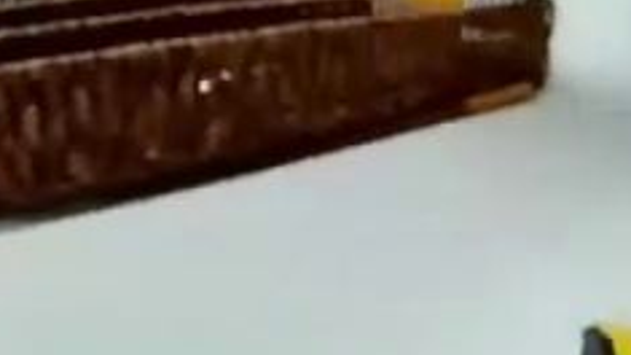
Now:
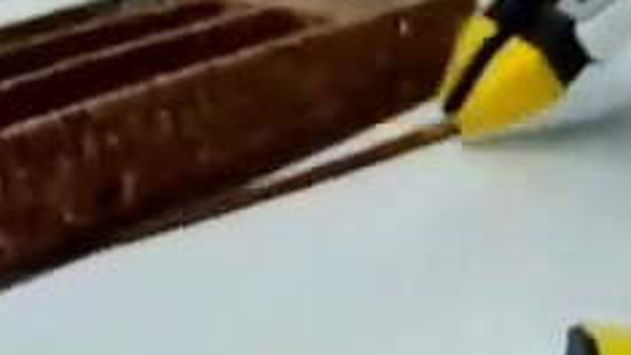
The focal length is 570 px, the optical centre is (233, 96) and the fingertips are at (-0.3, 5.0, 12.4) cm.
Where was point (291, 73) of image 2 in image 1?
[387, 50]
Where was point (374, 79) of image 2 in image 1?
[458, 74]
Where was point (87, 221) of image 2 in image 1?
[167, 162]
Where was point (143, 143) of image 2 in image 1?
[237, 94]
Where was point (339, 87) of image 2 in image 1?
[429, 74]
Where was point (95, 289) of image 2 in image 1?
[155, 232]
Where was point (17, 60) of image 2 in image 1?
[96, 5]
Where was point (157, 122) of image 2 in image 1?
[253, 74]
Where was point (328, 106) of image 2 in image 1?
[416, 91]
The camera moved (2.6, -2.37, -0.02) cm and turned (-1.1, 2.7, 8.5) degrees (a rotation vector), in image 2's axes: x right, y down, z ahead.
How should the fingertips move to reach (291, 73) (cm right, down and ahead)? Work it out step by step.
Same point in image 1: (387, 50)
Lens distortion: small
With the camera's turn undone = (387, 50) rotated by (1.1, -2.7, -8.5) degrees = (350, 19)
Shift in x = 350 - 291 = 59 px
Pixels from centre = 350 - 233 = 117 px
Depth = (focal length * move right - pixels from centre * move ahead) / shift = (570 * 2.6 - 117 * (-0.02)) / 59 = (1482 - (-2.34)) / 59 = 1484.34 / 59 = 25.2 cm
Right of the camera = (x - centre x) * depth / focal length = (291 - 233) * 25.2 / 570 = 2.6 cm
Down from the camera = (y - centre y) * depth / focal length = (73 - 96) * 25.2 / 570 = -1.0 cm
Offset = (right, down, depth) - fingertips = (2.6, -1.0, 25.2) - (-0.3, 5.0, 12.4) = (2.9, -6.0, 12.8) cm
If I closed now, would that point be between the fingertips? no
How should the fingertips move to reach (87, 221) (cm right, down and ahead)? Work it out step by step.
Same point in image 1: (167, 162)
Lens distortion: too large to triangulate
Depth by eye: about 21.1 cm
Right of the camera: about -5.7 cm
Down from the camera: about 4.8 cm
Offset = (right, down, depth) - fingertips = (-5.7, 4.8, 21.1) - (-0.3, 5.0, 12.4) = (-5.4, -0.2, 8.7) cm
If I closed now, would that point be between the fingertips? no
